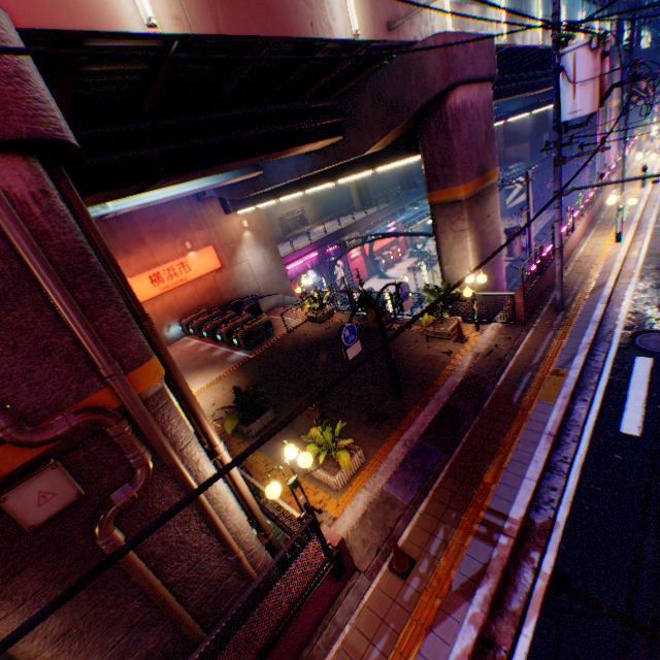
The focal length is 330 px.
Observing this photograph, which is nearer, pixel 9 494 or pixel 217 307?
pixel 9 494

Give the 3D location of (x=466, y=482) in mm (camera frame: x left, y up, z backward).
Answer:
(-2989, -3327, -7219)

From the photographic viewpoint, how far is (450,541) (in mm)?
6238

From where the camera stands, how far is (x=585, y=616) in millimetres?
4984

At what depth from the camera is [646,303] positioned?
36.9 ft

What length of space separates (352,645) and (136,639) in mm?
3336

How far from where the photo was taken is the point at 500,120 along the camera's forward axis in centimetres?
3638

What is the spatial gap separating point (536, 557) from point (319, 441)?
184 inches

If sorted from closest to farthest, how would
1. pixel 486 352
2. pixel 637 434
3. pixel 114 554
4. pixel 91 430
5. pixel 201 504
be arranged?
pixel 114 554, pixel 91 430, pixel 201 504, pixel 637 434, pixel 486 352

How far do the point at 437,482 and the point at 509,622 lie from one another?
257cm

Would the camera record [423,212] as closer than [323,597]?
No

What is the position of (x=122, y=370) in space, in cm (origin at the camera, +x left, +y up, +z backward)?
(269, -53, -428)

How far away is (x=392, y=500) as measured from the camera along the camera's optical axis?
719 cm

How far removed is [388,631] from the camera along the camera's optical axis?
5340 mm

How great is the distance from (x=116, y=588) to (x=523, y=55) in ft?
88.7

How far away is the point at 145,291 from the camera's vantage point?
787 inches

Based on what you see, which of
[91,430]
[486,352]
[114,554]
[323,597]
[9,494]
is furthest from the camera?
[486,352]

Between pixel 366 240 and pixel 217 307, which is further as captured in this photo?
pixel 366 240

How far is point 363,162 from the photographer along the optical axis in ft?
46.3

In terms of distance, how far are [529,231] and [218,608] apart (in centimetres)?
2058

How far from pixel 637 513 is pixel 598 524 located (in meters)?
0.72

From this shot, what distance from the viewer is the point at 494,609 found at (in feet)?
17.5

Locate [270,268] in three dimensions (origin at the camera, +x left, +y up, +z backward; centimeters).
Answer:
(472, 489, -2628)
